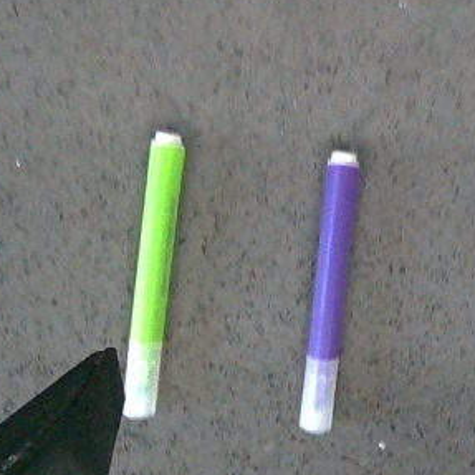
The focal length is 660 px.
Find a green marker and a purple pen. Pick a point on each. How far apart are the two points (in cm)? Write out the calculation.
Green marker: pixel (166, 146), depth ≈ 29.7 cm
Purple pen: pixel (343, 169), depth ≈ 30.5 cm
Gap in the image plane ≈ 8.1 cm
Depth gap = 30.5 - 29.7 = 0.8 cm
Distance = √(gap in the image plane² + depth gap²) = √(8.1² + 0.8²) = 8.1 cm
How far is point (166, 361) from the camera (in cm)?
31.1
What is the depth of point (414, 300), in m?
0.319
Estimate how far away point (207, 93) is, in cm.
31.1
